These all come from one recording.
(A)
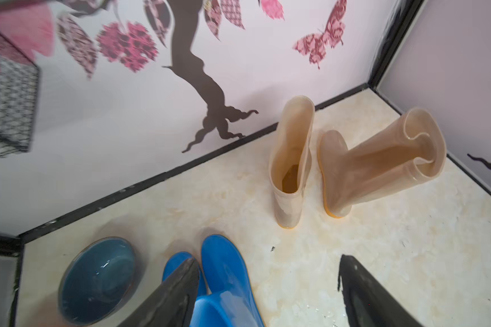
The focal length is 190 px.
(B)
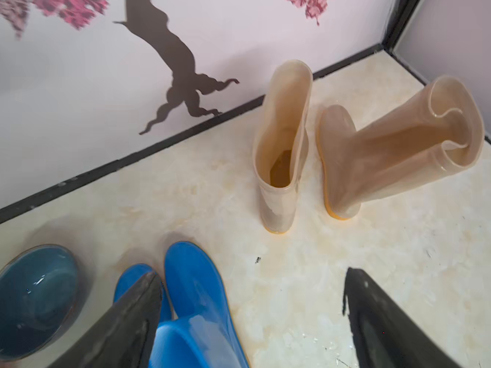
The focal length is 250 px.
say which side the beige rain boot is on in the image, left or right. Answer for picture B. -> Right.
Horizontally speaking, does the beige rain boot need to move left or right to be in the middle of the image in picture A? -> Left.
